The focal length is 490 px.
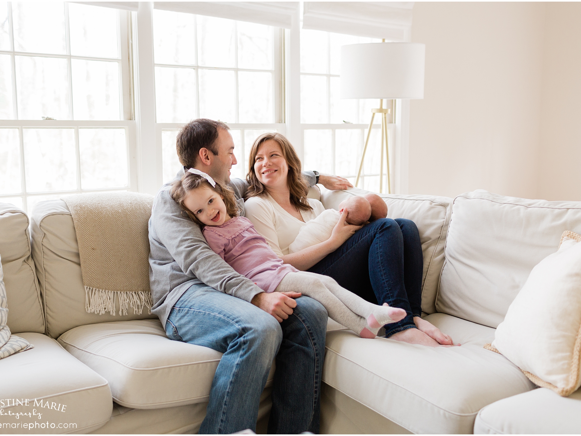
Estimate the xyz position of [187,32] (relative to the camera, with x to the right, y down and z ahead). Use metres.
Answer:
(-0.61, -1.10, 2.88)

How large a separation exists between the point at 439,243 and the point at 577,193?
3.24 m

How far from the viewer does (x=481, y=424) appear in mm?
1241

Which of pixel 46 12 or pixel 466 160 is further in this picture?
pixel 466 160

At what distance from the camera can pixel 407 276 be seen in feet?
6.32

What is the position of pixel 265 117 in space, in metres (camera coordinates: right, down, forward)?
(-0.17, -0.67, 3.23)

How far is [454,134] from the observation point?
161 inches

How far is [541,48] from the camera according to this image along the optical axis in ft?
15.1

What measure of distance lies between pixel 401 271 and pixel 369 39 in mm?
2425

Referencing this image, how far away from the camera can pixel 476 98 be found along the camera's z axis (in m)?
4.17

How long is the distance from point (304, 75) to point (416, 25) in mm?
994

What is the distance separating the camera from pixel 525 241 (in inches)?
68.7

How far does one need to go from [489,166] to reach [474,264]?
9.25 feet

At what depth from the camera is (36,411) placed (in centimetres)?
131

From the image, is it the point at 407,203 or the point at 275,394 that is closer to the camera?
the point at 275,394

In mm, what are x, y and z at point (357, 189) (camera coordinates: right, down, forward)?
(335, -142, 2469)

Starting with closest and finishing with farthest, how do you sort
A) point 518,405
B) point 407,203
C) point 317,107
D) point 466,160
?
point 518,405, point 407,203, point 317,107, point 466,160

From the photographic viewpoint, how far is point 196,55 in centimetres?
292

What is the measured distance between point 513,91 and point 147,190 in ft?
11.3

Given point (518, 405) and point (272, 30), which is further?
point (272, 30)

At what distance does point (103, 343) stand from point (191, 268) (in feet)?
1.30

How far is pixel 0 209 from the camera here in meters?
1.87

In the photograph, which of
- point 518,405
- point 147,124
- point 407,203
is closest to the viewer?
point 518,405
